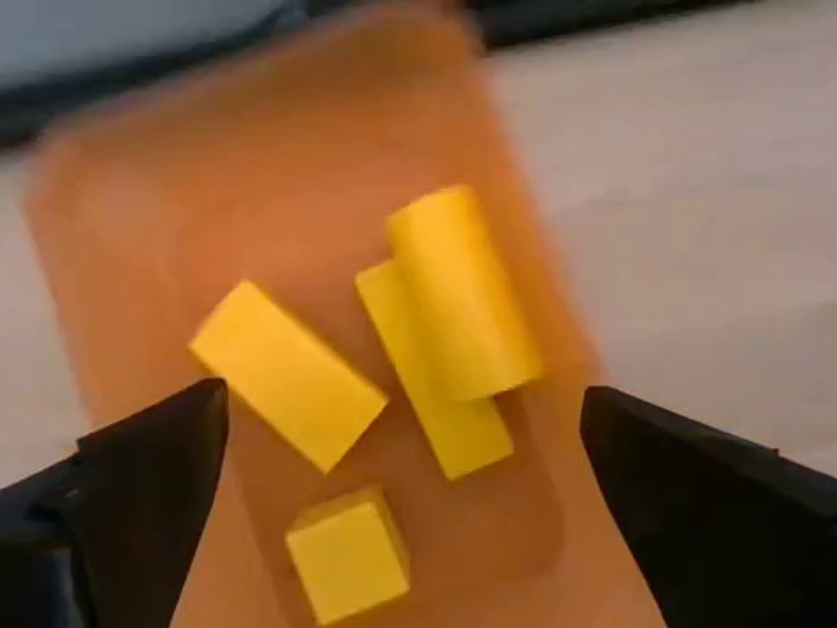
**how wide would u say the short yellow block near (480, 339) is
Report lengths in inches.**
1.0 inches

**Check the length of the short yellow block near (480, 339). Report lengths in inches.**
2.2 inches

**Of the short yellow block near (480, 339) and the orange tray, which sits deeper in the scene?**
the orange tray

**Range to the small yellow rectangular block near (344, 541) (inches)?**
6.5 inches

